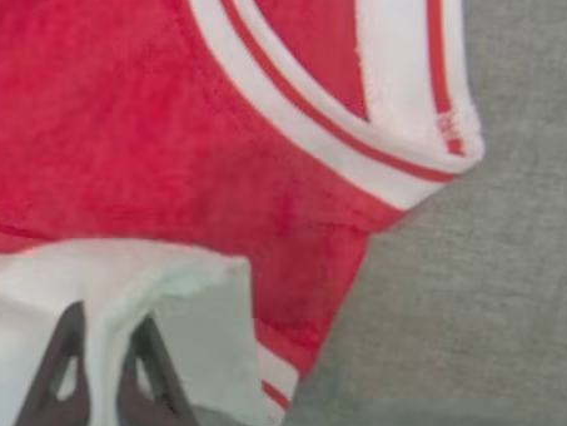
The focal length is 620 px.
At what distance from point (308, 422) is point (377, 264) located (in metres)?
0.049

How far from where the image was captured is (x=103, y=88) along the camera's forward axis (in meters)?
0.167

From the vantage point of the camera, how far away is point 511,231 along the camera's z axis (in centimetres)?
17.4

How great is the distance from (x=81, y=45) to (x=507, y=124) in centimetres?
11.0

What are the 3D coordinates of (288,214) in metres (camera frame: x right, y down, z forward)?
(0.001, 0.001, 0.170)

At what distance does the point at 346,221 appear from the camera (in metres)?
0.171

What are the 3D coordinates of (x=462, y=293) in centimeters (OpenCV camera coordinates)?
(4.5, 2.1, 17.5)

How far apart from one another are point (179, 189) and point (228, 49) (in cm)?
3.8

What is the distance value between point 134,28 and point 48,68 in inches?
1.05

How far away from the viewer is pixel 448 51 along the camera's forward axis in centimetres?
16.9

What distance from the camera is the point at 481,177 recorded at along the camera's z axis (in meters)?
0.173

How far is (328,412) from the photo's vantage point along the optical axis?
0.179 metres

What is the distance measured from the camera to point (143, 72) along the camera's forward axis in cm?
16.6

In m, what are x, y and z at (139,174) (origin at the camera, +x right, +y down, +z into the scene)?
(-0.039, -0.011, 0.168)

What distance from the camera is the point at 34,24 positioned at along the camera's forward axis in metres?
0.166

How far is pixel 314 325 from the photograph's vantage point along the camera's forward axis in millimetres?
174

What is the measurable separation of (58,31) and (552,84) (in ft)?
0.409

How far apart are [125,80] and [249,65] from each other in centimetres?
3.3
